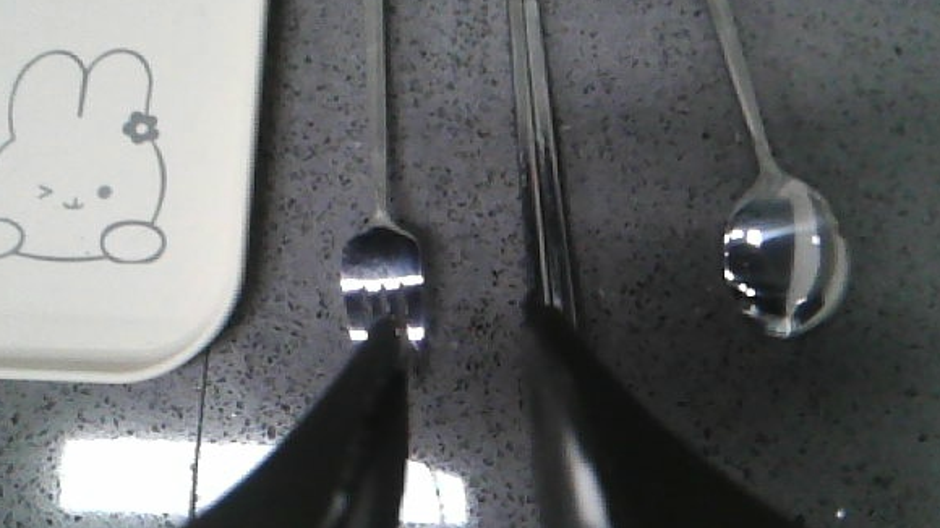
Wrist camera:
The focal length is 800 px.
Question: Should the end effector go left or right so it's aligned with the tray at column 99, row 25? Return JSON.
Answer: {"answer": "left"}

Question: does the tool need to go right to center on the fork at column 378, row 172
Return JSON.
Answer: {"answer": false}

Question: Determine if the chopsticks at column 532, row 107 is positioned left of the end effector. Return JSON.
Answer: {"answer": false}

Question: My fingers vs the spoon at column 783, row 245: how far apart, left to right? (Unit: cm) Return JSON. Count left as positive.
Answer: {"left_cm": -9.5}

